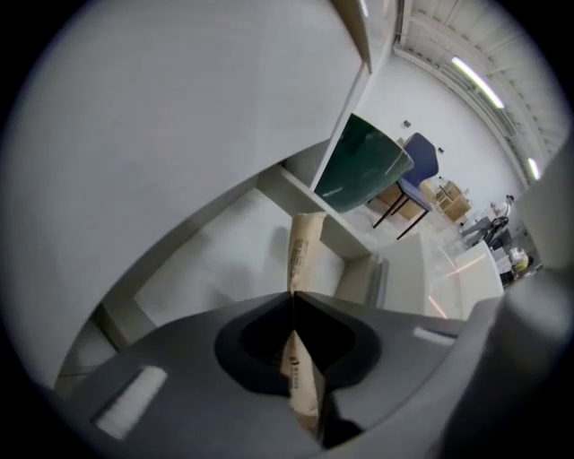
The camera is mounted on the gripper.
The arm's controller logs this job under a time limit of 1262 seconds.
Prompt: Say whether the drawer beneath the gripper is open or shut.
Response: The drawer is open.

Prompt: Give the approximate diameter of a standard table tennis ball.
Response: About 40 millimetres

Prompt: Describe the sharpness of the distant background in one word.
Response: Blurry

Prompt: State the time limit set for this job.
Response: The time limit is 1262 seconds.

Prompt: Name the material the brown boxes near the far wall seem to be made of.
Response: Cardboard

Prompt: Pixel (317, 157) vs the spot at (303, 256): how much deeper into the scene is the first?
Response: Around 0.041m.

